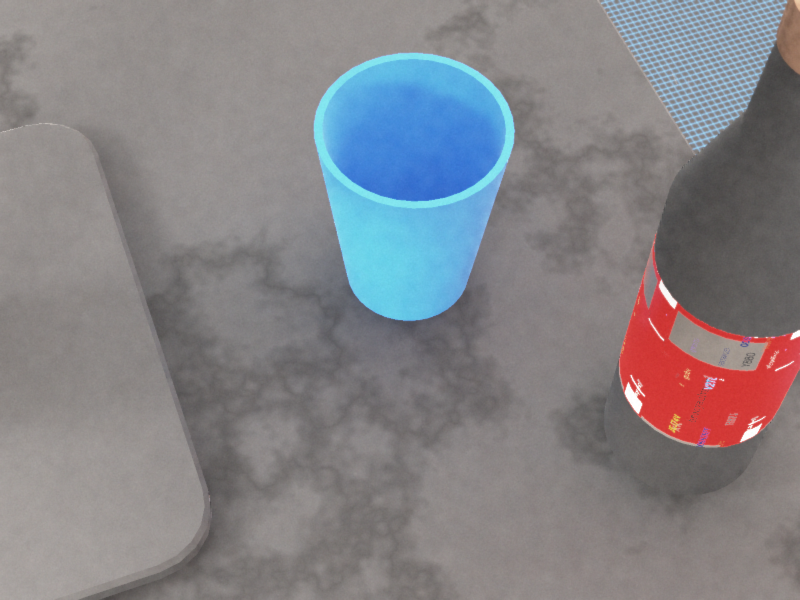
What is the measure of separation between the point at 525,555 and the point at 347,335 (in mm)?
116

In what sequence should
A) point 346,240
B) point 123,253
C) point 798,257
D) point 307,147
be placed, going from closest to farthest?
point 798,257 → point 346,240 → point 123,253 → point 307,147

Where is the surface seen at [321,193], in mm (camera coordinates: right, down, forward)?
(-34, -46, 606)

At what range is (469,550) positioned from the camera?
20.39 inches

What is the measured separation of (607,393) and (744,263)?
0.501 ft

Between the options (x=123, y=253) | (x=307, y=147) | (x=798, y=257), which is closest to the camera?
(x=798, y=257)

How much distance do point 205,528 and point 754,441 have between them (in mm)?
202

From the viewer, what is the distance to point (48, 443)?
527 mm

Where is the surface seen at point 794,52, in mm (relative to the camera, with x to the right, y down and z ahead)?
(101, -63, 359)

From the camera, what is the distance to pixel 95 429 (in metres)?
0.531

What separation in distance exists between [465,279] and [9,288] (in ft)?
0.603

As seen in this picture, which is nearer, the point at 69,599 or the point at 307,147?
the point at 69,599

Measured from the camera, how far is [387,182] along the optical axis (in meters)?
0.575

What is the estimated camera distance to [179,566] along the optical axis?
50.7 centimetres

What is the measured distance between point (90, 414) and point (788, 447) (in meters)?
0.269

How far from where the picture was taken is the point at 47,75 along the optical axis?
2.097 ft

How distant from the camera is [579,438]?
0.544 meters

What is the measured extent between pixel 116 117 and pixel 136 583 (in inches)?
8.80

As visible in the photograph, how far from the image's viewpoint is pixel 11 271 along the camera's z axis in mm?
569

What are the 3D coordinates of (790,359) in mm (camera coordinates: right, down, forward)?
(127, 19, 454)

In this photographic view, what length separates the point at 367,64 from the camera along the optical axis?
1.721 ft

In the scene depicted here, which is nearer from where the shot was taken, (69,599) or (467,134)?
(69,599)
